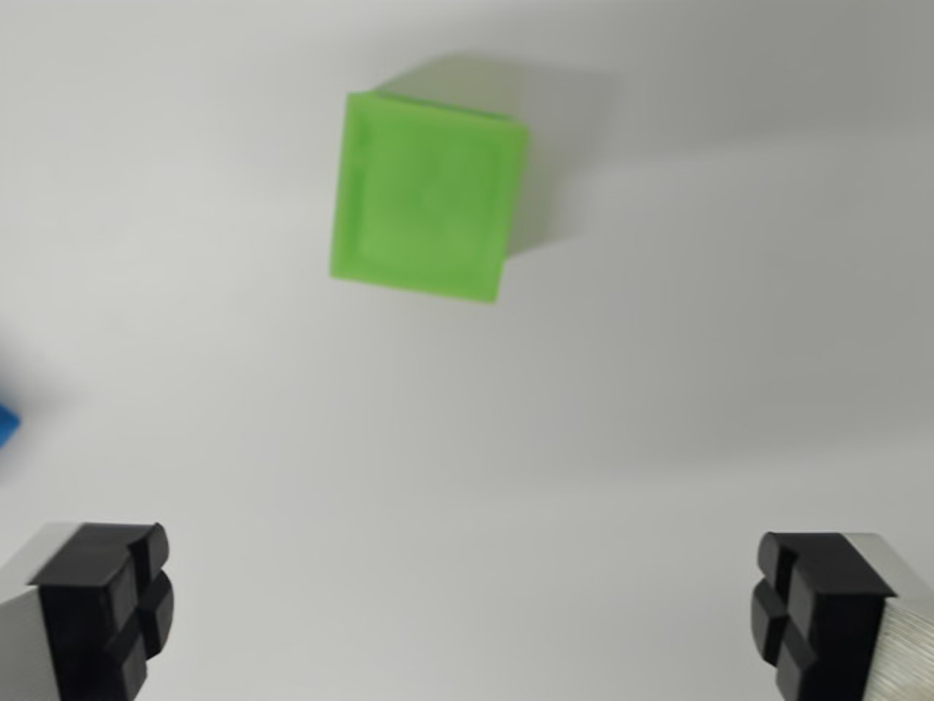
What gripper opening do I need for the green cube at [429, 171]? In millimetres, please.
52
